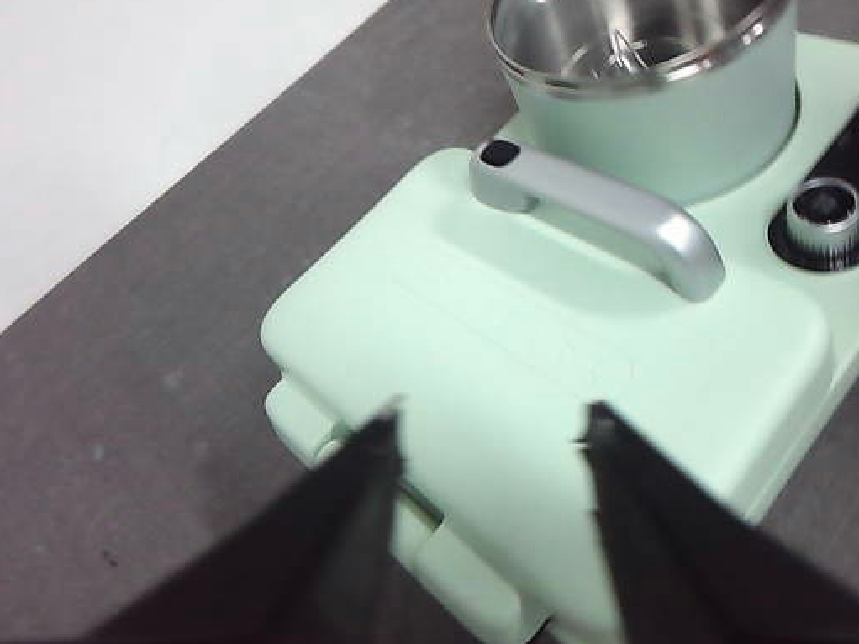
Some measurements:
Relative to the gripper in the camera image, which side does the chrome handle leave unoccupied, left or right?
Left
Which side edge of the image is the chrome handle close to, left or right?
Right
